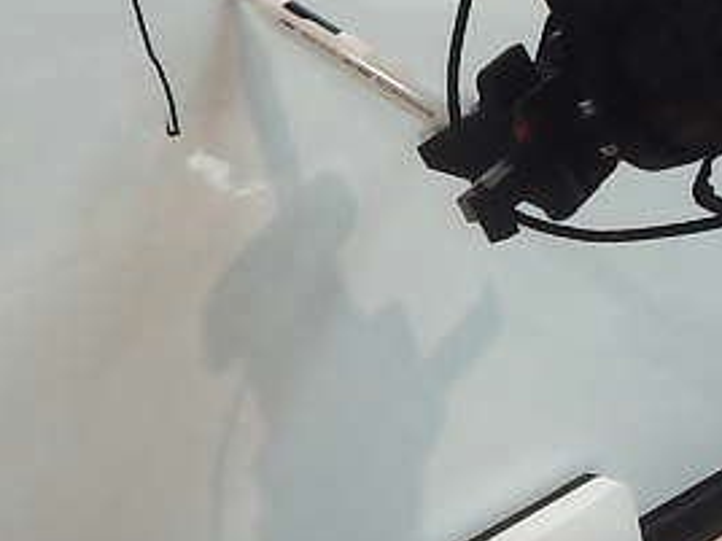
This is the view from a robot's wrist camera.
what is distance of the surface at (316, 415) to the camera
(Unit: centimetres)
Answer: 60.4 cm from the camera.
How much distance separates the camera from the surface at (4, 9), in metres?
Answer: Around 0.482 m.
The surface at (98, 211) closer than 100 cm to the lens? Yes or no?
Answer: yes
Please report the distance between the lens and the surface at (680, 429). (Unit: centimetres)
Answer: The surface at (680, 429) sits about 73.4 cm away.
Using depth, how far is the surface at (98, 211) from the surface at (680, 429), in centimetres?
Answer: I get 38.3 cm.
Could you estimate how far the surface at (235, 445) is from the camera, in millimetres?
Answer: Its depth is about 584 mm.
